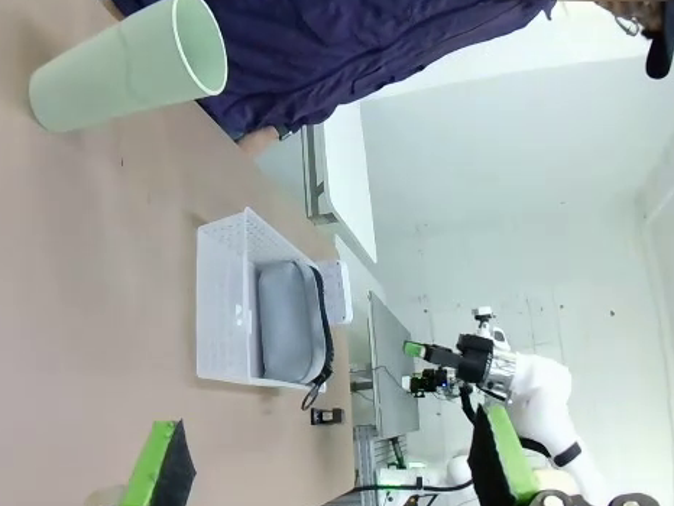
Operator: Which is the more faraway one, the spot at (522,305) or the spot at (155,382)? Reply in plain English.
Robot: The more distant is the spot at (522,305).
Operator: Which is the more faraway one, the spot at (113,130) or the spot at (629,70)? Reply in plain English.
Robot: The more distant is the spot at (629,70).
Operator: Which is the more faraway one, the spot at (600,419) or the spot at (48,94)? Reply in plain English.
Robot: The more distant is the spot at (600,419).
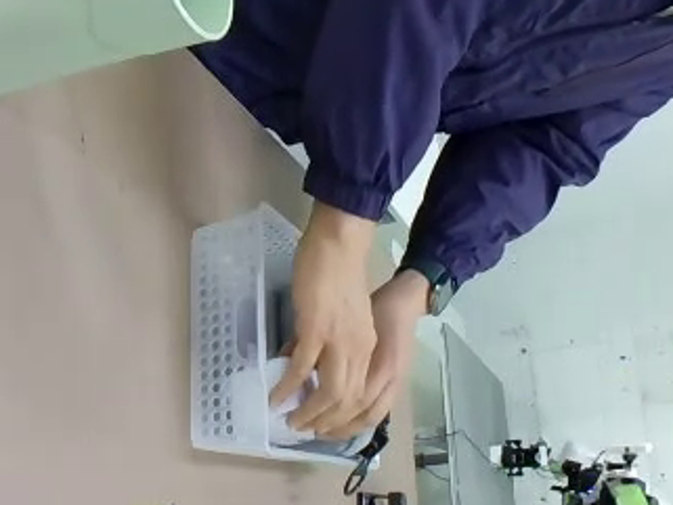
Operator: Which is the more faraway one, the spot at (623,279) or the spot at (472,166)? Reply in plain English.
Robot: The more distant is the spot at (623,279).
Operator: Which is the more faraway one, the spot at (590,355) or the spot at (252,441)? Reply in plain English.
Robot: The more distant is the spot at (590,355).
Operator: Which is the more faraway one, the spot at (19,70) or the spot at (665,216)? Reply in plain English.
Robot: The more distant is the spot at (665,216).
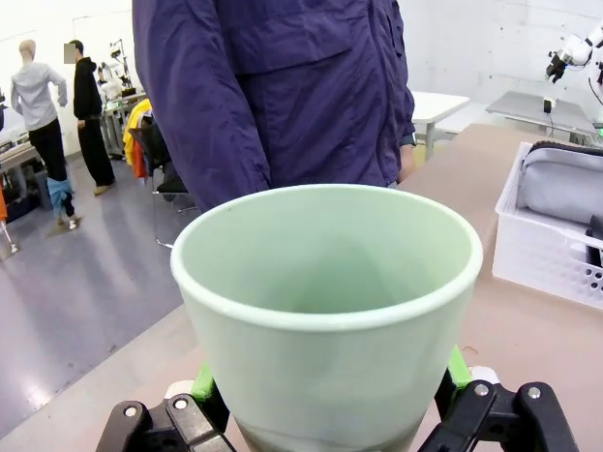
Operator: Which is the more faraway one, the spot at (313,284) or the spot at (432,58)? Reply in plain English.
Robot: The more distant is the spot at (432,58).
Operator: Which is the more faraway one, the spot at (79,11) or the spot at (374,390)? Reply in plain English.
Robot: The more distant is the spot at (79,11).
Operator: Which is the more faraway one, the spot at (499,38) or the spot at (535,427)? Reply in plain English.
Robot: The more distant is the spot at (499,38).
